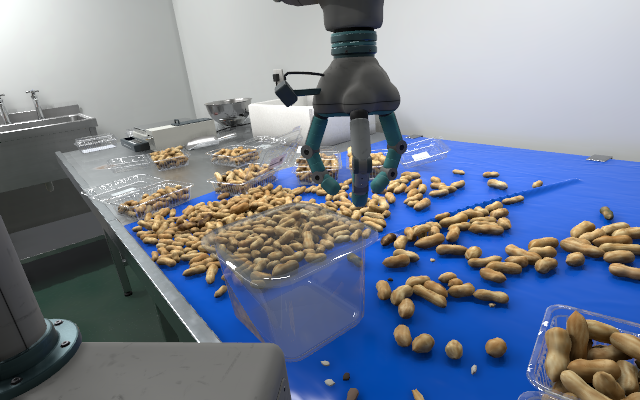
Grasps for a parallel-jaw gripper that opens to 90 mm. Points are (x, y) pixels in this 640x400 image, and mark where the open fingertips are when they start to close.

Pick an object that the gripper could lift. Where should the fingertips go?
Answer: [[386, 254], [415, 269]]

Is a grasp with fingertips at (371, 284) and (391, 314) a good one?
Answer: No

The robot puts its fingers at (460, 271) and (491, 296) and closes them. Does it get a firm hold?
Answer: No

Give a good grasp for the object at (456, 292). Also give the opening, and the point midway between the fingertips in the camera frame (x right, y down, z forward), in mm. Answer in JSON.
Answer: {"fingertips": [[398, 279], [420, 307]], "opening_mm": 68, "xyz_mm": [116, 121, 505]}

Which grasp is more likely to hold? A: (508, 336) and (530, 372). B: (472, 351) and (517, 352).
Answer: B

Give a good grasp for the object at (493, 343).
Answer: [[471, 356], [519, 350]]

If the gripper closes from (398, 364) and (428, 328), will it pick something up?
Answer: Yes

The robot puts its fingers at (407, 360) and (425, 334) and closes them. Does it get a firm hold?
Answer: Yes

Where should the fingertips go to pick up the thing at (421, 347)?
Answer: [[392, 327], [431, 364]]

